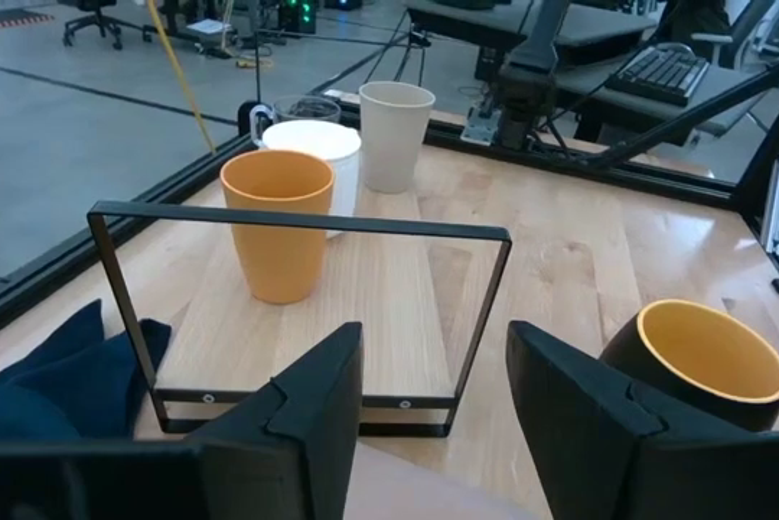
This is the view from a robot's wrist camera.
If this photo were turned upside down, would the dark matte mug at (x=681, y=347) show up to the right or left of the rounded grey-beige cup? Left.
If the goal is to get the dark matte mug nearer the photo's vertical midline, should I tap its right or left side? Right.
